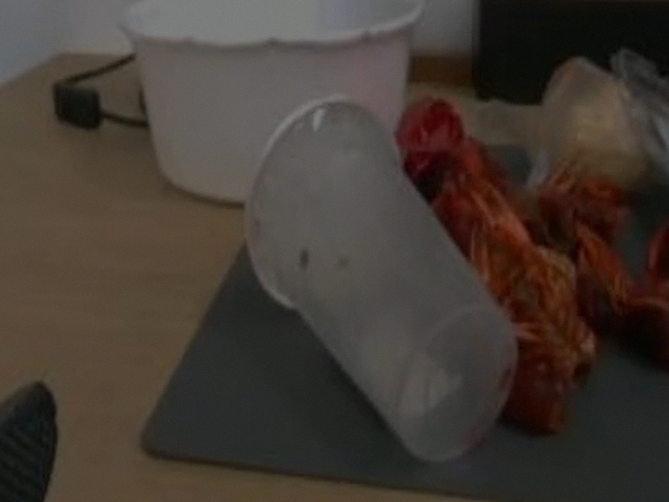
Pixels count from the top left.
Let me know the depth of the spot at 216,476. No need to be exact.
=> Around 31 cm
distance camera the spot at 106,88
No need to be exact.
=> Around 79 cm
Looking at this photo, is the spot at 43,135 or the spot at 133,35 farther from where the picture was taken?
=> The spot at 43,135
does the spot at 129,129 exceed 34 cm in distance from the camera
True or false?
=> True
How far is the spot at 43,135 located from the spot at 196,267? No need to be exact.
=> Around 28 cm
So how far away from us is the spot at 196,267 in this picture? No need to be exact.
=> Around 47 cm
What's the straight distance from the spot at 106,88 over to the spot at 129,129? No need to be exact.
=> Around 12 cm
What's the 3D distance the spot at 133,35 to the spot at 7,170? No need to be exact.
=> Around 16 cm
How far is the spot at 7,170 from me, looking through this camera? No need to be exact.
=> Around 61 cm
